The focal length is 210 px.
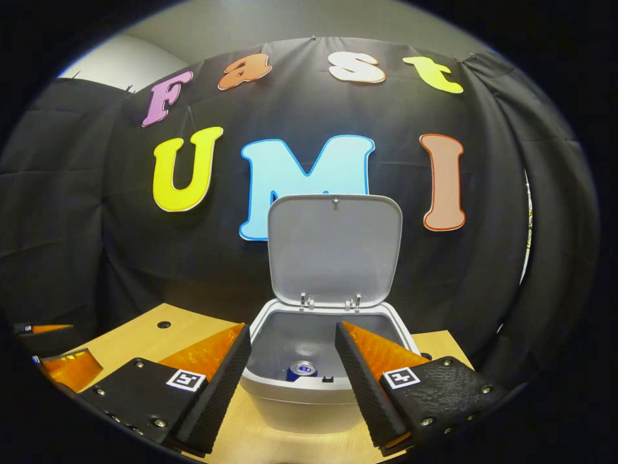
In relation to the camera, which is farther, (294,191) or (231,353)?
(294,191)

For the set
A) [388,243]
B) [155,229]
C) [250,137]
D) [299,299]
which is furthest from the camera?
[155,229]

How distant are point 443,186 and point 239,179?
1.800 feet

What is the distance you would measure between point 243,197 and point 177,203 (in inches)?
9.06

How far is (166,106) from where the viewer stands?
523 millimetres

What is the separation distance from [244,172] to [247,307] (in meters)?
0.460

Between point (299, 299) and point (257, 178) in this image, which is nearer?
point (299, 299)

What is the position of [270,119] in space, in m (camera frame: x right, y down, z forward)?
(-0.100, -0.358, 0.489)

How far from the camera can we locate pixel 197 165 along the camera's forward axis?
0.519 meters

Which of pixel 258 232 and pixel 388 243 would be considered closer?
pixel 388 243

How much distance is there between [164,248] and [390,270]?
0.690 m

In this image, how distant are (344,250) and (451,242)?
40.9 cm

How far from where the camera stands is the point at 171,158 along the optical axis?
0.529 metres

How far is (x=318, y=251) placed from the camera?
290mm

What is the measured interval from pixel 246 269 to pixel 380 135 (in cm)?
55.2

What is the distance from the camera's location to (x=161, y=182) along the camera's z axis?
539 millimetres

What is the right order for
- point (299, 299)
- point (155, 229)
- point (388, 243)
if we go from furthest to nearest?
point (155, 229), point (299, 299), point (388, 243)

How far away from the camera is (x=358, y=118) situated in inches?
18.04

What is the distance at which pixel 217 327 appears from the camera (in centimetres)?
58.6

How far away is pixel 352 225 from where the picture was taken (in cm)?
27.4

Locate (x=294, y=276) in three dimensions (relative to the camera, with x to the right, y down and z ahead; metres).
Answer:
(-0.021, 0.076, 0.304)

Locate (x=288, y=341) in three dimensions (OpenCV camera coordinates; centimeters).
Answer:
(-3.4, 22.4, 32.3)

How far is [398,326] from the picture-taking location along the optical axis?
0.238 m
